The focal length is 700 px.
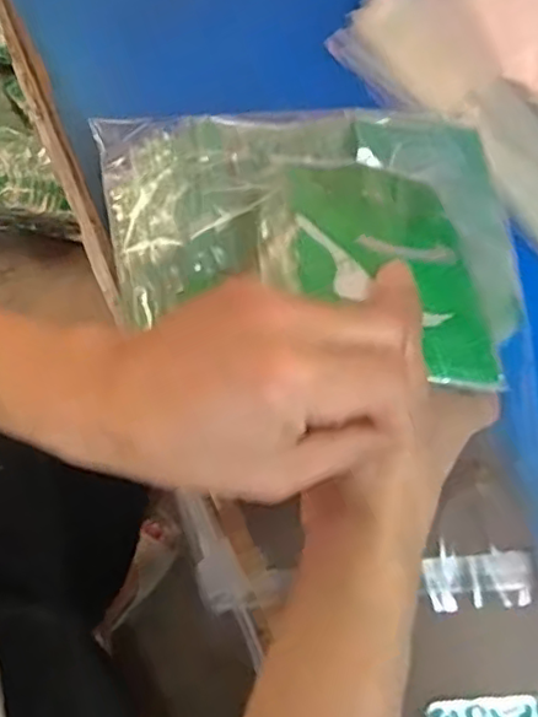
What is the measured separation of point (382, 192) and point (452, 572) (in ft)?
0.729

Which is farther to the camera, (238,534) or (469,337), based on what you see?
(238,534)

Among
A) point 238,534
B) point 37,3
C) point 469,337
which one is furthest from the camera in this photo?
point 37,3

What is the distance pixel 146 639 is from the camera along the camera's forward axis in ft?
3.631

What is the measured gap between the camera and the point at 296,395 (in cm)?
25.7

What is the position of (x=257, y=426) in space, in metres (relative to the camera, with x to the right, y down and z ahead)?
(-0.006, 0.023, 0.265)

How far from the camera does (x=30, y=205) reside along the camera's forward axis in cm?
117.5

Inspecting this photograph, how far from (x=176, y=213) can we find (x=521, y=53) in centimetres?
66.0

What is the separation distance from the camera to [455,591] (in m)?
0.449

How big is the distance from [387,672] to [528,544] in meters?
0.193

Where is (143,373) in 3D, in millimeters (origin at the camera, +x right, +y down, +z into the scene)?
(-50, 5, 277)

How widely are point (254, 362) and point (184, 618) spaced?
3.081 feet

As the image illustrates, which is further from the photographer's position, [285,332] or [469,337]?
[469,337]

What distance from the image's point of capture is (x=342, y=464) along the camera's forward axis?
0.309 metres

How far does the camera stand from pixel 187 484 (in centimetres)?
28.9

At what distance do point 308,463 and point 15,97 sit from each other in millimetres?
1257

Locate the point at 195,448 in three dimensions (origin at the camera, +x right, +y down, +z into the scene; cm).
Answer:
(-2.9, 3.3, 27.5)

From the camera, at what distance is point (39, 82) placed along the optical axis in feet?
1.736

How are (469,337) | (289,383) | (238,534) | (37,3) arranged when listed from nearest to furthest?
(289,383)
(469,337)
(238,534)
(37,3)

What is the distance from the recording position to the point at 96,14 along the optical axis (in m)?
0.557

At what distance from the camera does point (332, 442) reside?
0.989 ft

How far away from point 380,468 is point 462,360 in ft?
0.282

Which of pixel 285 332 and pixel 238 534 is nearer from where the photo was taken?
pixel 285 332
